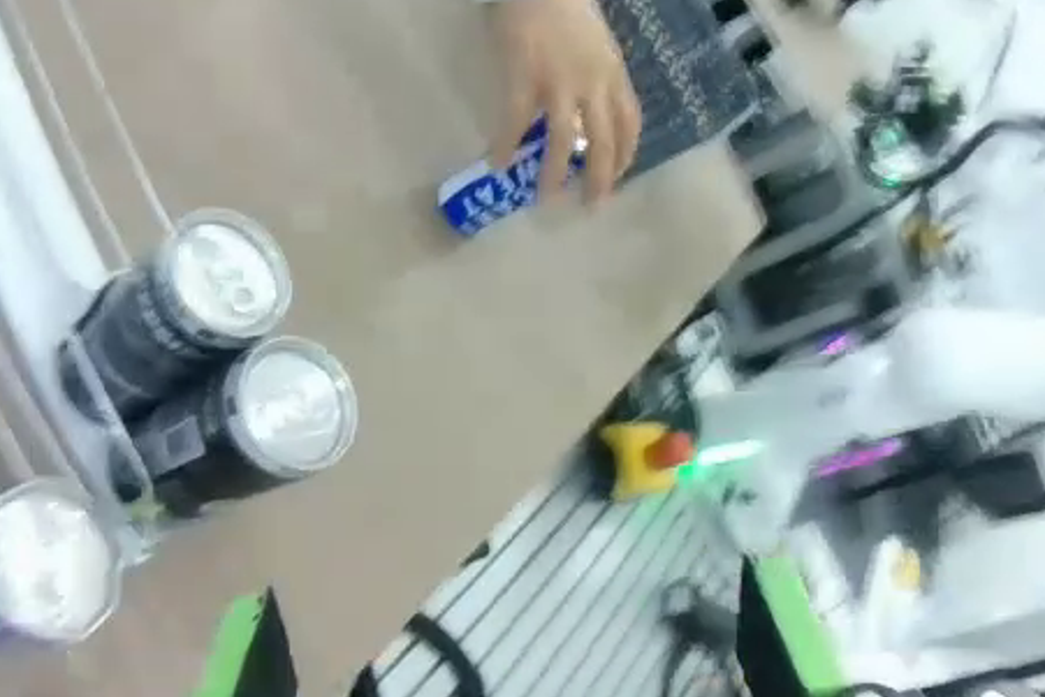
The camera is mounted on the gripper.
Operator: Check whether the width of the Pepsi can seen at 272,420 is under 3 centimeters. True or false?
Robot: false
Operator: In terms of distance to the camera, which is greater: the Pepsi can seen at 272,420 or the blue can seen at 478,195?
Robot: the blue can
